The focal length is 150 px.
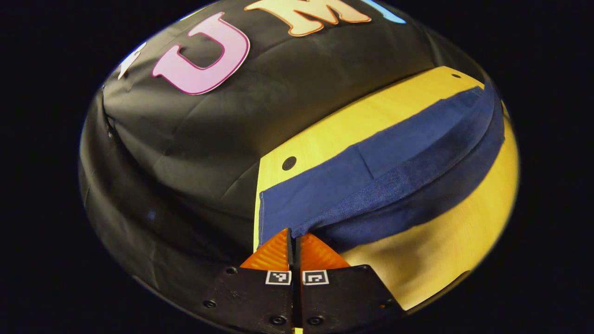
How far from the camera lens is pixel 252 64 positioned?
0.312 metres

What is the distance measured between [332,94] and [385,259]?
533mm

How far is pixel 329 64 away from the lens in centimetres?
33.9

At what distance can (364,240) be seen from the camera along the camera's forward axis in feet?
0.629

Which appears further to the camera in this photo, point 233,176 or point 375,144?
point 233,176

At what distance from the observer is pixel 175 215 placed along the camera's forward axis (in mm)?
441

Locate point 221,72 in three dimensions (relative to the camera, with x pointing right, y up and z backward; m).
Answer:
(-0.224, 0.330, -0.307)

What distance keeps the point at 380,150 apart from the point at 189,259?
2.409 ft

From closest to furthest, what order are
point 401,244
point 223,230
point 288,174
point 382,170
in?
1. point 401,244
2. point 382,170
3. point 288,174
4. point 223,230

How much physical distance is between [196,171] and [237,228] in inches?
14.89

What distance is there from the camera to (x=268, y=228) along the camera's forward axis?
36.0cm

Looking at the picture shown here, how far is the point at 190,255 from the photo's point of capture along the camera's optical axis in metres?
0.356

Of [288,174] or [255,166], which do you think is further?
[255,166]

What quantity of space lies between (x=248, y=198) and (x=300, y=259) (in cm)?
73.6

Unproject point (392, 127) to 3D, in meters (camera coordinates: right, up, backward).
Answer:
(0.255, 0.128, -0.320)

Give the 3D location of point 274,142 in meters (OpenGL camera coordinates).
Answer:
(-0.088, 0.128, -0.590)

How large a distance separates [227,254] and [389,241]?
623mm

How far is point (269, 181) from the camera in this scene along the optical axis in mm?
509

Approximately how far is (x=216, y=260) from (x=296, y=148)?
61.5 cm

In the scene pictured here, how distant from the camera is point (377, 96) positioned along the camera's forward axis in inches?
16.96

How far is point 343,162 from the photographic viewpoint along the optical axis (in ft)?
1.171

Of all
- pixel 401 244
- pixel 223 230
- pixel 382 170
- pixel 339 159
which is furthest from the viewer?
pixel 223 230

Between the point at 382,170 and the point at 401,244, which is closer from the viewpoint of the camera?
the point at 401,244
